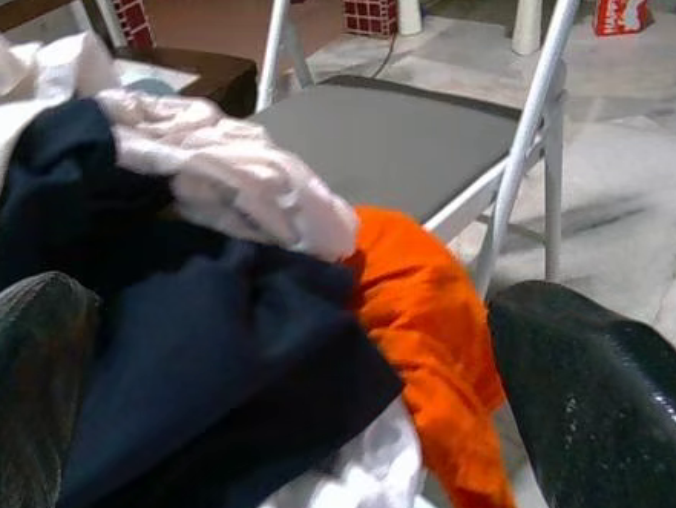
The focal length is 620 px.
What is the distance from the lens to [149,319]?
0.233 m

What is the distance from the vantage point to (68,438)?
8.8 centimetres

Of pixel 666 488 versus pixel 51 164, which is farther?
pixel 51 164

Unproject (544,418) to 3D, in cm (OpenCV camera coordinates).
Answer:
(2.8, 2.2, 8.7)

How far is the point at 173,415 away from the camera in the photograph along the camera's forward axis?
21.4 centimetres

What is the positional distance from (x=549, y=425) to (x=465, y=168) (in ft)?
2.249

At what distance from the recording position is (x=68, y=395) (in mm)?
87

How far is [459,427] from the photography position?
0.950 ft

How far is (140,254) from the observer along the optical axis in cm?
25.8

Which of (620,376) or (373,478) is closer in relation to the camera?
(620,376)

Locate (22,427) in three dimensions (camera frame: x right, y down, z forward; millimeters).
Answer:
(-37, 20, 68)

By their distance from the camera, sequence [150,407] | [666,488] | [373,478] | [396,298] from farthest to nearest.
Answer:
[396,298] > [373,478] > [150,407] > [666,488]

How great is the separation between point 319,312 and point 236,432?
0.060 metres

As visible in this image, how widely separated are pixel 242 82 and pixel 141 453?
2.895 ft

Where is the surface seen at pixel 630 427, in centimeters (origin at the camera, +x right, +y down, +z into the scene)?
(3.1, 1.9, 6.9)

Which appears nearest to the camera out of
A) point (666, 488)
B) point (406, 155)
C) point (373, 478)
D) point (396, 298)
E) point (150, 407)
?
point (666, 488)

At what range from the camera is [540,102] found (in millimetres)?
713

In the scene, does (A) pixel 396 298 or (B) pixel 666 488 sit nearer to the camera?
(B) pixel 666 488

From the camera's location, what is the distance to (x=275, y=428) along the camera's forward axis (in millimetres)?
235

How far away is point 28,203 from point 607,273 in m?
1.118

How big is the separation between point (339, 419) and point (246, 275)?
0.232ft

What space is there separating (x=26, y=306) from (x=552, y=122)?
77.9 centimetres

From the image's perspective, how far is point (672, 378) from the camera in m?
0.069
